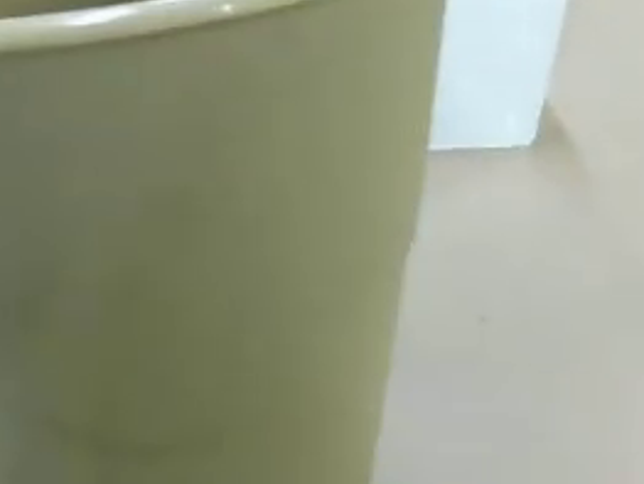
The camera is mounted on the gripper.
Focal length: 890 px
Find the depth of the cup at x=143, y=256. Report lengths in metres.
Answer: approx. 0.083 meters
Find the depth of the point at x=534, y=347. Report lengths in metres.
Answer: approx. 0.269 meters
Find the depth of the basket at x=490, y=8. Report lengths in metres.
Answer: approx. 0.318 meters
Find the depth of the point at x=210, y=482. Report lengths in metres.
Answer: approx. 0.108 meters
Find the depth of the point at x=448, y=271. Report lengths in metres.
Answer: approx. 0.300 meters
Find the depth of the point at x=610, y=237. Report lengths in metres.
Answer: approx. 0.316 meters
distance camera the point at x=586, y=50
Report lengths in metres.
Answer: approx. 0.448 meters
